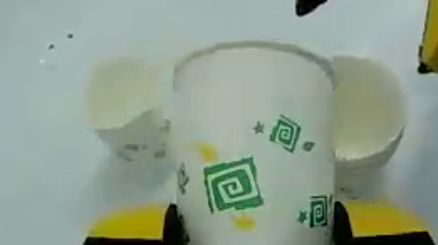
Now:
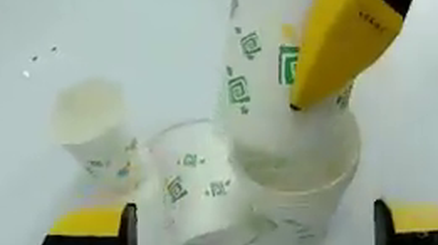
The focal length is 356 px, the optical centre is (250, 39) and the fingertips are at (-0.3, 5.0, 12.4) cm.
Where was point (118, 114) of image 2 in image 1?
[154, 94]
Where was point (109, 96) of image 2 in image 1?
[143, 75]
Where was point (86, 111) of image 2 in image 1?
[119, 93]
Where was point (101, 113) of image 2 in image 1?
[136, 93]
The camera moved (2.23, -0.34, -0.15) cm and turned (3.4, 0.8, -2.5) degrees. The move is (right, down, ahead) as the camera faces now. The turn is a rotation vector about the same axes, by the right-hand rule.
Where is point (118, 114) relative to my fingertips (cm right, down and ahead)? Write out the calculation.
Same point in image 1: (154, 94)
Lens distortion: too large to triangulate
Estimated depth ≈ 24.5 cm
Right of the camera ≈ -9.8 cm
Down from the camera ≈ 5.5 cm
From the fingertips = (right, down, depth) - fingertips = (-9.8, 5.5, 24.5) - (-0.3, 5.0, 12.4) = (-9.5, 0.5, 12.1) cm
If I closed now, would that point be between the fingertips? no
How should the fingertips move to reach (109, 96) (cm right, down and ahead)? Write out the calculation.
Same point in image 1: (143, 75)
Lens distortion: too large to triangulate
Estimated depth ≈ 26.1 cm
Right of the camera ≈ -11.0 cm
Down from the camera ≈ 4.4 cm
From the fingertips = (right, down, depth) - fingertips = (-11.0, 4.4, 26.1) - (-0.3, 5.0, 12.4) = (-10.7, -0.6, 13.7) cm
If I closed now, would that point be between the fingertips? no
